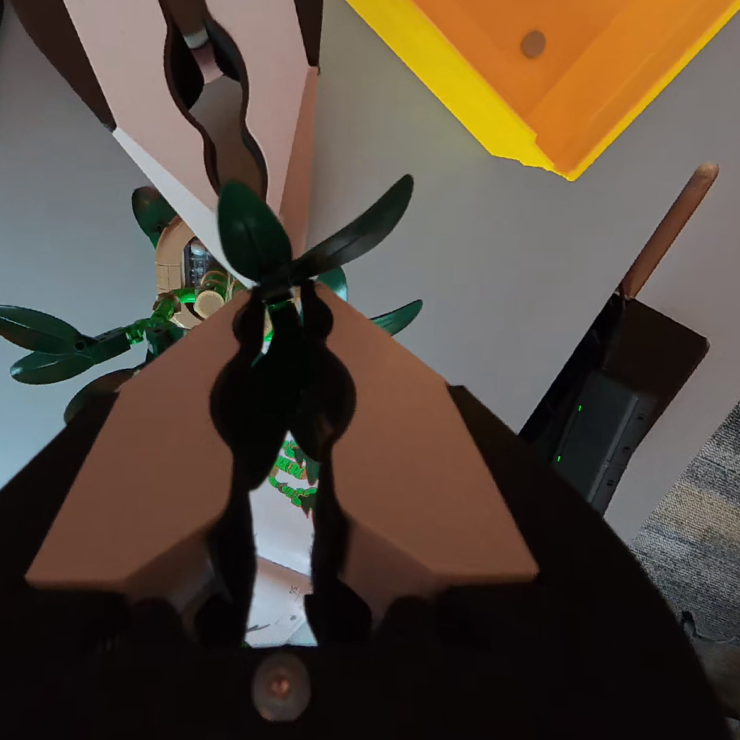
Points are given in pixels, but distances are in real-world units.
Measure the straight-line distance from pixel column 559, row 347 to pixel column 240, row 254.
About 39.1 cm.
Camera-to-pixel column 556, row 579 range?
The camera is 7.0 cm from pixel column 556, row 579.
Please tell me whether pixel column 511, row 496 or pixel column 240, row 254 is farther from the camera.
That's pixel column 240, row 254.
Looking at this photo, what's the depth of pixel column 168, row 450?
The camera is 7.9 cm from pixel column 168, row 450.
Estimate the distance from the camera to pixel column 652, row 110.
41.2 cm, roughly.
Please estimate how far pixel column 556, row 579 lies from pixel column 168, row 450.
Somewhere around 5.8 cm.
